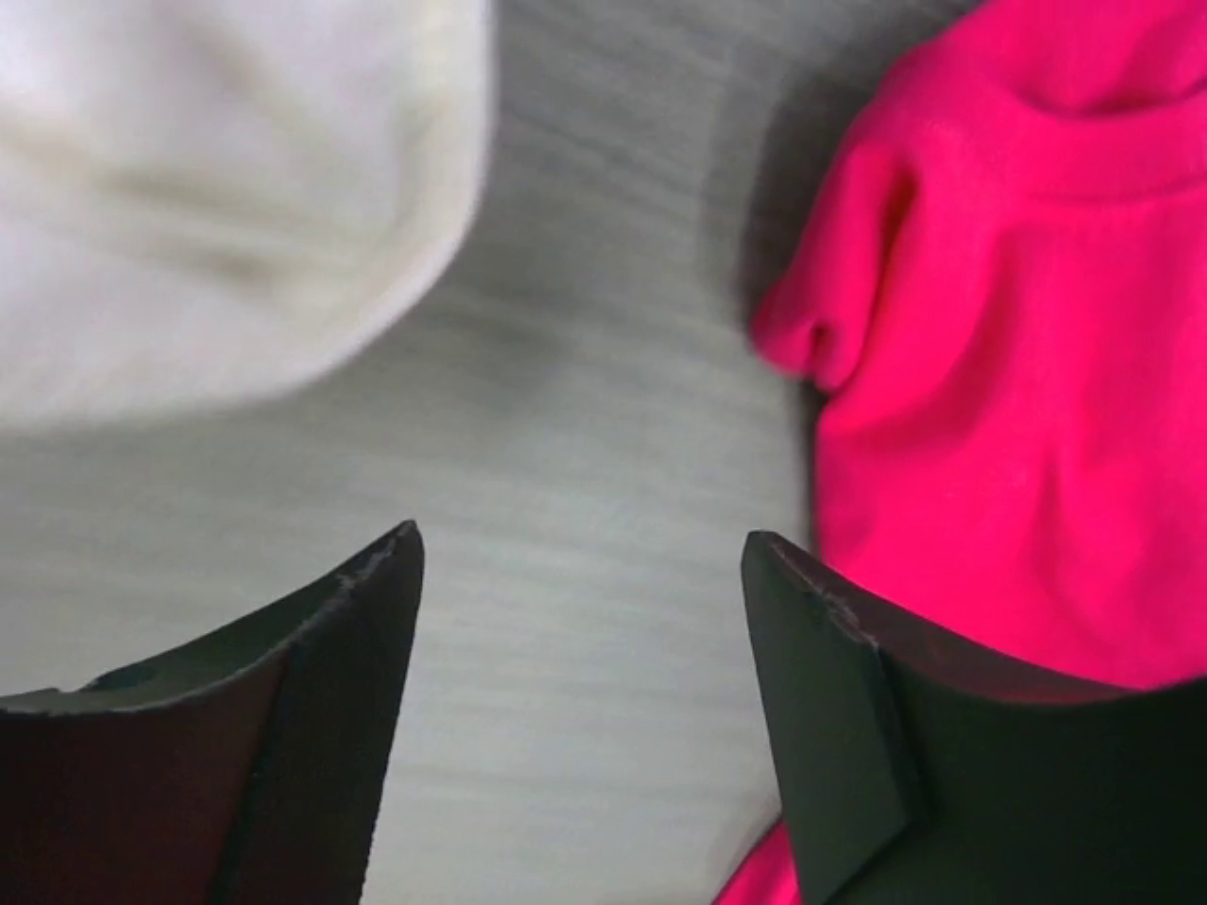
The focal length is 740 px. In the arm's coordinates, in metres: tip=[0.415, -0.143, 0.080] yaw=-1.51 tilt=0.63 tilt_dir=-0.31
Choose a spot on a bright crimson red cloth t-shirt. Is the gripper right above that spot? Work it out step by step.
Bright crimson red cloth t-shirt: at (991, 296)
Spot straight below the gripper: (531, 458)
Gap right in the picture ≈ 0.115 m
Gap up in the picture ≈ 0.046 m
Picture right, in the arm's axes = (cos(yaw), sin(yaw)) = (cos(-1.51), sin(-1.51)) = (0.061, -0.998)
Picture up, in the arm's axes = (-sin(yaw), cos(yaw)) = (0.998, 0.061)
Move = gap right × picture right + gap up × picture up = 0.115 × (0.061, -0.998) + 0.046 × (0.998, 0.061) = (0.053, -0.112) m
Target = tip + move = (0.415, -0.143) + (0.053, -0.112) = (0.468, -0.255) m
Length of the move = √(0.053² + (-0.112)²) = 0.124 m
Lined up (within 0.02 m)? 0.124 ≥ 0.02, so no
